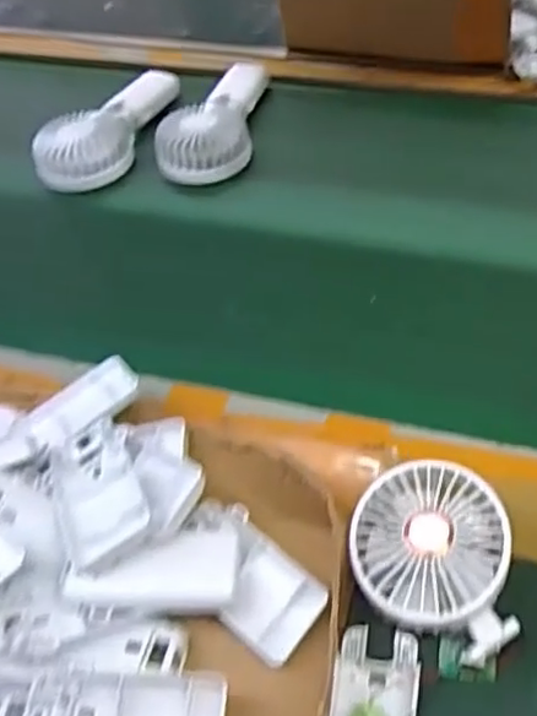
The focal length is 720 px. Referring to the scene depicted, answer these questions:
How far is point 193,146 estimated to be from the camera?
67.6cm

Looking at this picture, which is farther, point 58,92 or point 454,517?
point 58,92

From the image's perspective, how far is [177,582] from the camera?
0.429 metres

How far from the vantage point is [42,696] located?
1.313 feet

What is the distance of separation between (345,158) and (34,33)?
1.611ft

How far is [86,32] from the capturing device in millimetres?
913

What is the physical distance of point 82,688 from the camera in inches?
16.09

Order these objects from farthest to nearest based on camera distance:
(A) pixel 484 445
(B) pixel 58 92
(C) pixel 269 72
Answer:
1. (B) pixel 58 92
2. (C) pixel 269 72
3. (A) pixel 484 445

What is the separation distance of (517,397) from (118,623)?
42.5 cm

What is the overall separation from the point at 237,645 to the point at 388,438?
0.152 meters

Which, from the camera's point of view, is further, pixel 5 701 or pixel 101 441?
pixel 101 441

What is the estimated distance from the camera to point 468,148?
2.260 ft

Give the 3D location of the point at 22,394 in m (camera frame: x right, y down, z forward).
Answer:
(-0.179, 0.022, 0.583)

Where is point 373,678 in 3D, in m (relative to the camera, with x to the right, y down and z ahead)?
(0.059, 0.169, 0.412)

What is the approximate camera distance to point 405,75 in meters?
0.742

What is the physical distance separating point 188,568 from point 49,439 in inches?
4.90

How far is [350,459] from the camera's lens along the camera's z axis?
48.4 centimetres

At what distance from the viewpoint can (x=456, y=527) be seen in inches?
16.28

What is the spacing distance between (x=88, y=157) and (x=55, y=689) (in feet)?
1.508

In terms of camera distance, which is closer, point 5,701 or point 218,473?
point 5,701

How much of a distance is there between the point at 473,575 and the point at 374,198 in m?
0.406

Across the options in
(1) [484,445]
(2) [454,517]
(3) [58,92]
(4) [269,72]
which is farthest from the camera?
(3) [58,92]

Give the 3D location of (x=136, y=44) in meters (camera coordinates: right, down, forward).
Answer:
(-0.152, -0.367, 0.834)
